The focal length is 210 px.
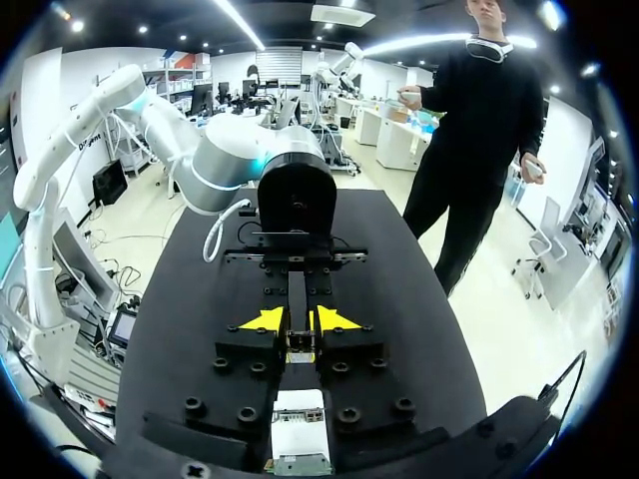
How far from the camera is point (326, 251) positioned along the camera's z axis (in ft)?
0.61

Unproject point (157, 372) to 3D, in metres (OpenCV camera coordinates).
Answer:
(-0.263, 0.246, 0.237)

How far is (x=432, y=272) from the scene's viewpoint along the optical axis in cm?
43.5

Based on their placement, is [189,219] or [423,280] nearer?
[423,280]

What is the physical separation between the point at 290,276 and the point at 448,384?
0.39 m

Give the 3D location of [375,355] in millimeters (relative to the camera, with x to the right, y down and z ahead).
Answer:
(27, 49, 70)

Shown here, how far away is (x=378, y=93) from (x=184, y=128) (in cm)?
583.5

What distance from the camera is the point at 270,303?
0.14 m

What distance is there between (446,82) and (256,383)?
95.8cm

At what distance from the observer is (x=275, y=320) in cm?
9.3

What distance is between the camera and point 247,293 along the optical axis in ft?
1.28

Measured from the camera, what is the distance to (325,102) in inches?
188.28

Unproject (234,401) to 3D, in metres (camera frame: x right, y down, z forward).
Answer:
(-0.022, 0.052, 0.046)

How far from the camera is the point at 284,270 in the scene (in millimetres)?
170

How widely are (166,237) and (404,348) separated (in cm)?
193.4

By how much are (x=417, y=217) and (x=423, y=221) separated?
38 mm

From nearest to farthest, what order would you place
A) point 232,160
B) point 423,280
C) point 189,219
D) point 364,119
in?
point 232,160 → point 423,280 → point 189,219 → point 364,119

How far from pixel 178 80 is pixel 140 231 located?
461.0 cm

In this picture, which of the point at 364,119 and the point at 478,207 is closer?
the point at 478,207

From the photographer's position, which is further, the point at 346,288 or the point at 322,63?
the point at 322,63

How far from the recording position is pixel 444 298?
0.38m

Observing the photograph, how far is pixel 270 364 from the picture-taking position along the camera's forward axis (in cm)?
6.6

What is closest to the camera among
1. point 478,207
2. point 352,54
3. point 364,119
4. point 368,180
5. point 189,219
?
point 189,219
